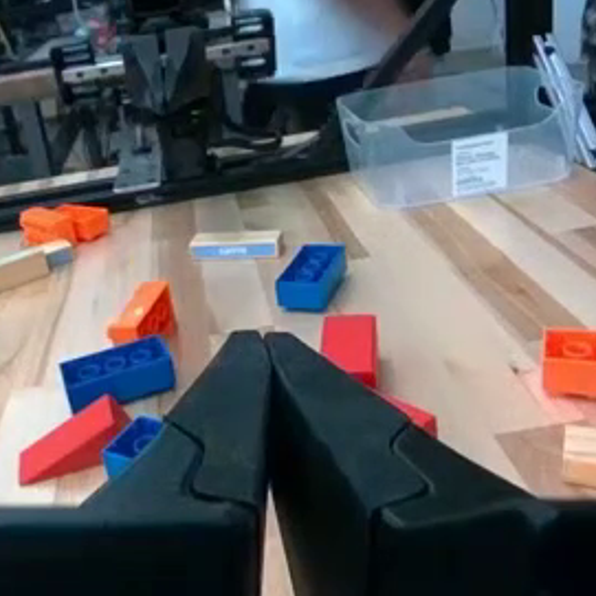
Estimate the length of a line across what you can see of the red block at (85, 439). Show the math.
Physical span ≈ 5.6 cm
Opposite edges: (21, 482), (123, 414)
Span in the image = √((123 - 21)² + (482 - 414)²) = 123 px
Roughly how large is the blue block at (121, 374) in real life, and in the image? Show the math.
Physical span ≈ 5.6 cm
Opposite edges: (66, 391), (171, 360)
Span in the image = √((171 - 66)² + (391 - 360)²) = 109 px
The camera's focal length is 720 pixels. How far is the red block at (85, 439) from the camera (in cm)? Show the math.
Depth = focal length · physical span / span in the image = 720 · 5.6 / 123 = 32.8 cm
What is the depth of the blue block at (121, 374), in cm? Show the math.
Depth = focal length · physical span / span in the image = 720 · 5.6 / 109 = 37.0 cm
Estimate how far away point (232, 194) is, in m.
0.601
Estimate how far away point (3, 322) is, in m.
0.467
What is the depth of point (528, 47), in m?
0.701
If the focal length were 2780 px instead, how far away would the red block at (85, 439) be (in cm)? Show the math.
Depth = focal length · physical span / span in the image = 2780 · 5.6 / 123 = 126.6 cm
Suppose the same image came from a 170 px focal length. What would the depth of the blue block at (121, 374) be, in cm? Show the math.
Depth = focal length · physical span / span in the image = 170 · 5.6 / 109 = 8.7 cm
